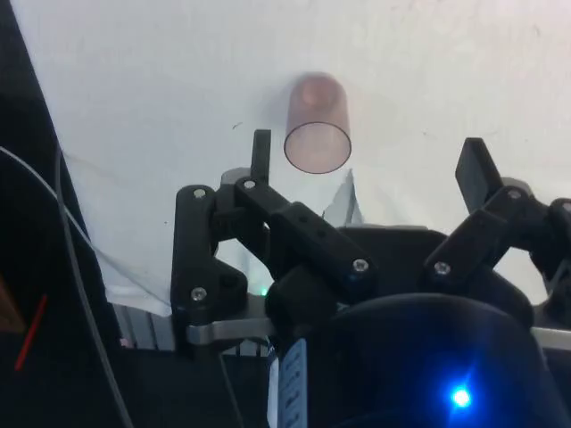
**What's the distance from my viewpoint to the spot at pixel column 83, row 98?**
The spot at pixel column 83, row 98 sits about 0.636 metres away.

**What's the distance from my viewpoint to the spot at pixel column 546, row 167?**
The spot at pixel column 546, row 167 sits about 0.673 metres away.

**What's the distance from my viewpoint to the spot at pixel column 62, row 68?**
The spot at pixel column 62, row 68 sits about 0.608 metres away.

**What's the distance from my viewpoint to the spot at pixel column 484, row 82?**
The spot at pixel column 484, row 82 sits about 0.591 metres away.

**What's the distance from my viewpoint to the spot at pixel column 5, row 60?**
The spot at pixel column 5, row 60 sits about 1.145 metres away.

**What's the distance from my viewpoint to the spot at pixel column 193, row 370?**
The spot at pixel column 193, row 370 sits about 1.070 metres away.

